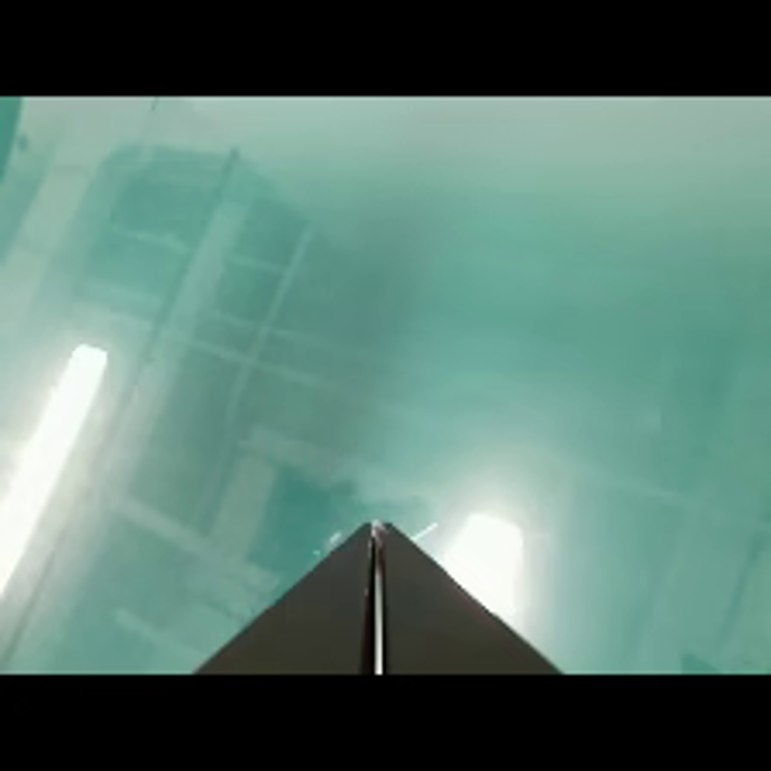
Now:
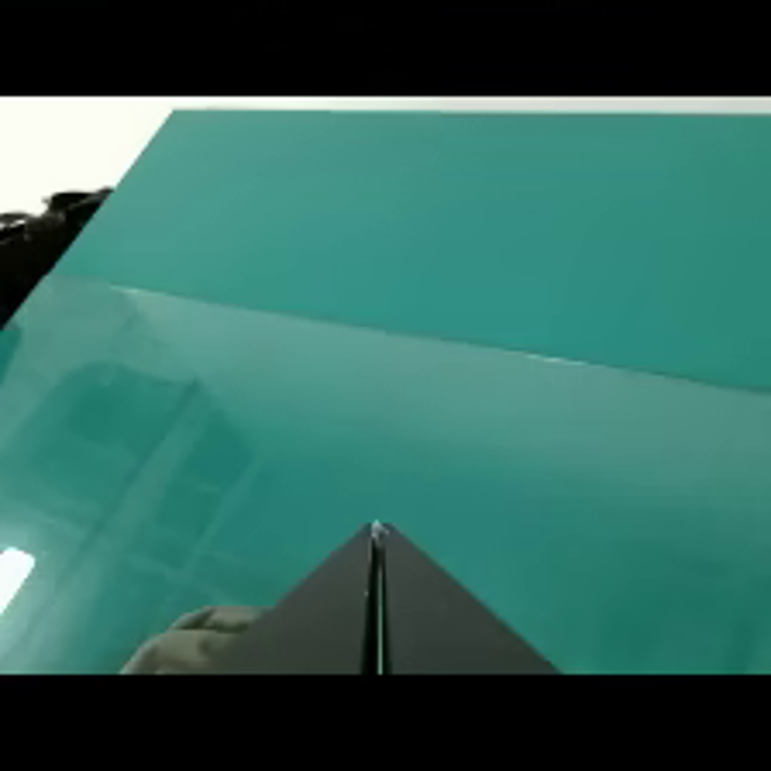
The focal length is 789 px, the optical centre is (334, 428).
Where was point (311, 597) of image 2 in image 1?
on the gripper
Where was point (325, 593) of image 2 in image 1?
on the gripper
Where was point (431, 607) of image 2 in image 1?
on the gripper
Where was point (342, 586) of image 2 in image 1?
on the gripper
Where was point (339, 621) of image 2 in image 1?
on the gripper
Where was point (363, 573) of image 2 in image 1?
on the gripper
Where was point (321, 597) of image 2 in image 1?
on the gripper
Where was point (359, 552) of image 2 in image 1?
on the gripper
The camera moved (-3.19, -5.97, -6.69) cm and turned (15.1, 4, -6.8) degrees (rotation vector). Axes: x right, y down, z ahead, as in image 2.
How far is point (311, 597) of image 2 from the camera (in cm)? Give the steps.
In image 1: it moves with the camera, so can't triangulate
Depth by eye ≈ 12.9 cm
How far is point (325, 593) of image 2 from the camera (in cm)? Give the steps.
In image 1: it moves with the camera, so can't triangulate
Depth by eye ≈ 13.0 cm
